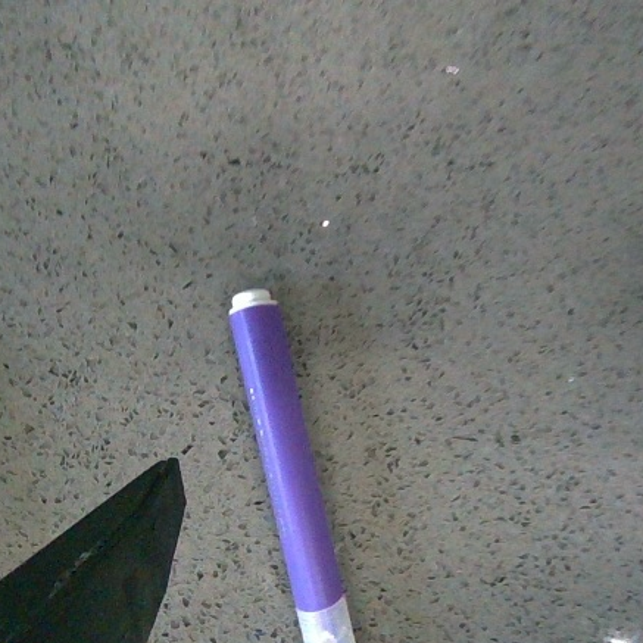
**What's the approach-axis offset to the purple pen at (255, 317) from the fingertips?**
82mm ahead.

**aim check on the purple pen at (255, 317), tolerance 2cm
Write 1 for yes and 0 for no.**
0

